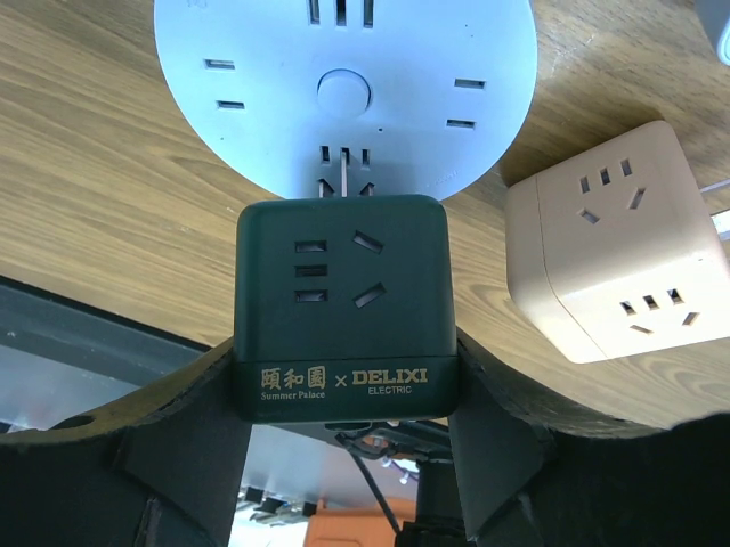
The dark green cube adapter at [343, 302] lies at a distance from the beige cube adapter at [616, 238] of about 8 cm.
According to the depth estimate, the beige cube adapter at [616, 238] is 13 cm from the camera.
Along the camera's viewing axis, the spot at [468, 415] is 11 cm out.
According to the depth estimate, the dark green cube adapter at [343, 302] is 11 cm from the camera.
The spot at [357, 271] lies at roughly 11 cm from the camera.
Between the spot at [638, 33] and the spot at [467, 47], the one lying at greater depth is the spot at [638, 33].
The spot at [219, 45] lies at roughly 11 cm from the camera.
